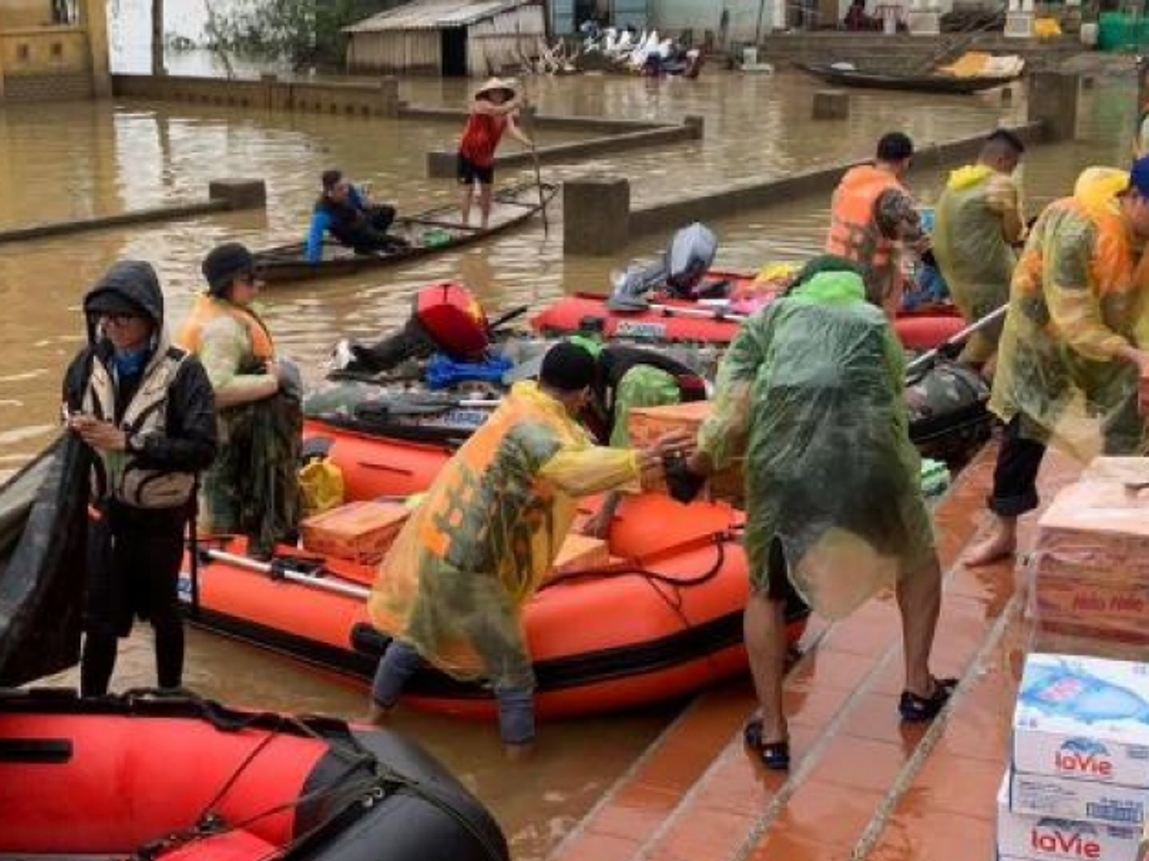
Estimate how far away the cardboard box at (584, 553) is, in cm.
620.7
